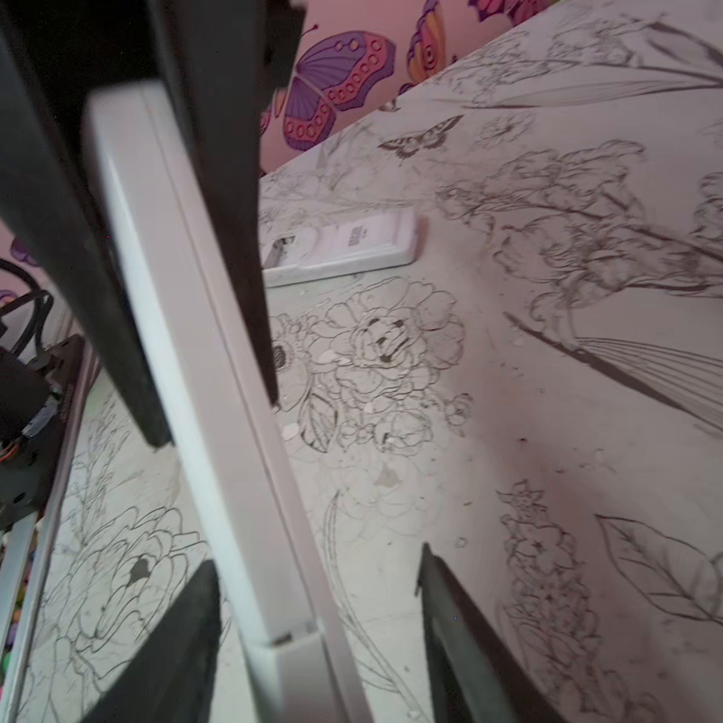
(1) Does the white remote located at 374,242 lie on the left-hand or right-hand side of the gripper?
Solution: right
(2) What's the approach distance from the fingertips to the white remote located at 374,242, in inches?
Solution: 10.2
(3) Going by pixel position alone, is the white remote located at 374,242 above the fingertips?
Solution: yes
